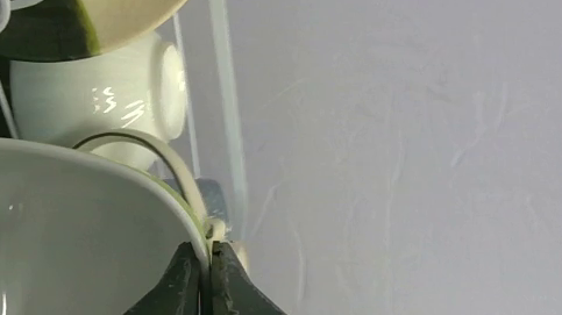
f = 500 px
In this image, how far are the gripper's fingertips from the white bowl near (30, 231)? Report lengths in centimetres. 6.1 cm
